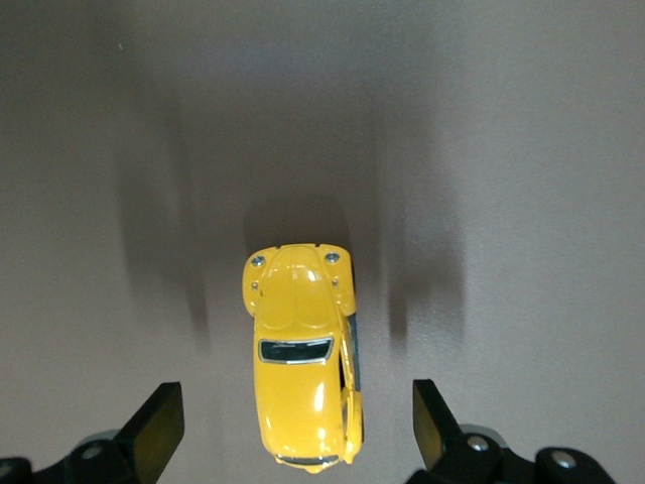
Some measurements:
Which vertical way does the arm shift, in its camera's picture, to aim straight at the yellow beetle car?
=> Up
